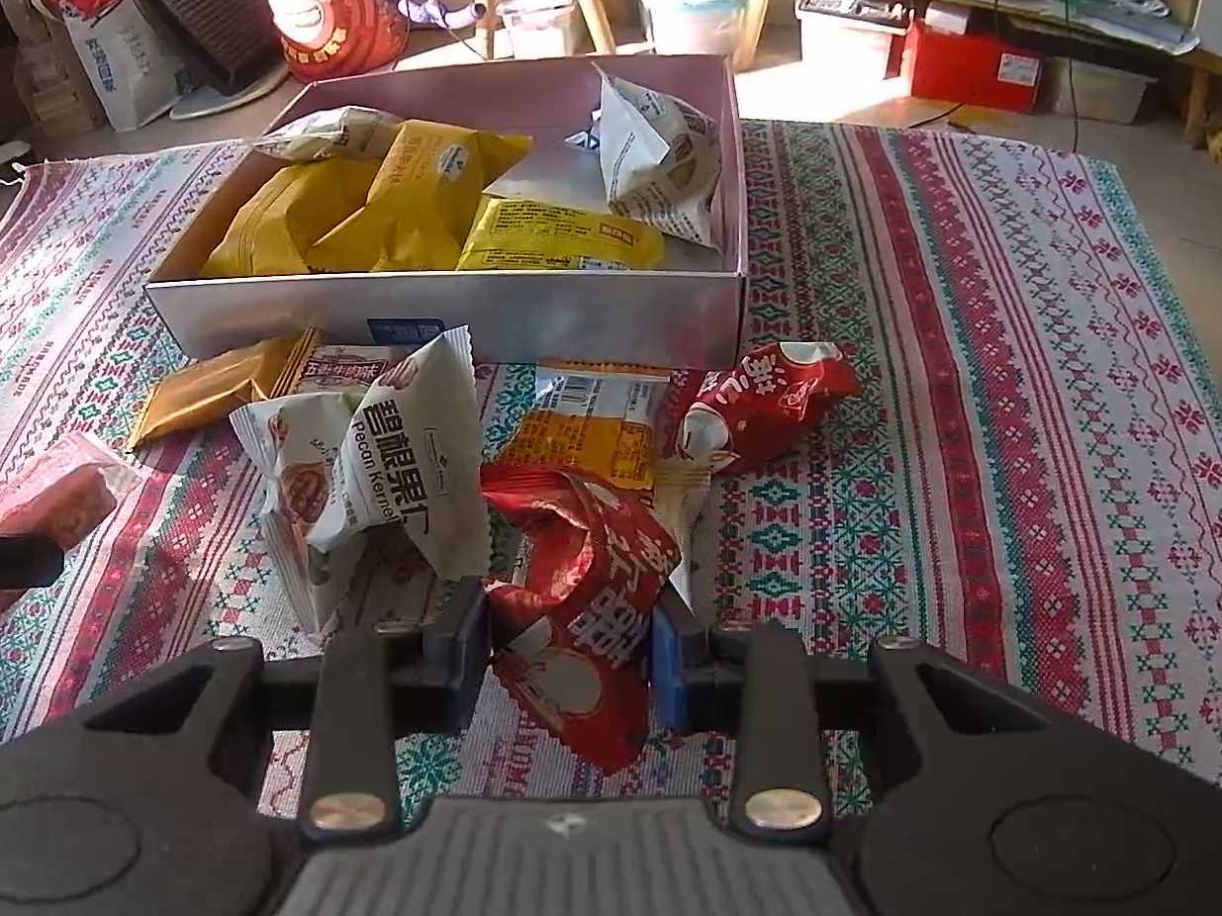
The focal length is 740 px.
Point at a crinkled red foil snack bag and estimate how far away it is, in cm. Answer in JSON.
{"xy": [586, 595], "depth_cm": 12.3}
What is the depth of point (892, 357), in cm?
27.1
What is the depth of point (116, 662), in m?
0.23
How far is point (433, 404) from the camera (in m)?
0.22
